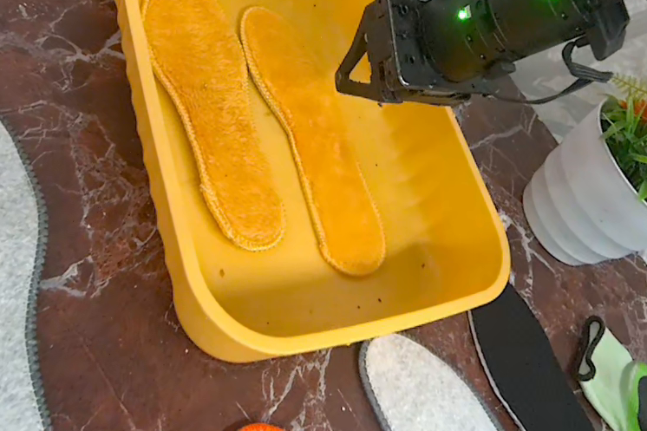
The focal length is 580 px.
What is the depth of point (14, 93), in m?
0.37
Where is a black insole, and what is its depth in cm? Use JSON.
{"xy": [518, 355], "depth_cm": 46.9}
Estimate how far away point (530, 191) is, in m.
0.58
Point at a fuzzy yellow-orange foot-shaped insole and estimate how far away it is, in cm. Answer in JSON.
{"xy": [292, 81], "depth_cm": 49.1}
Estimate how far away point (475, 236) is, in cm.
44.8
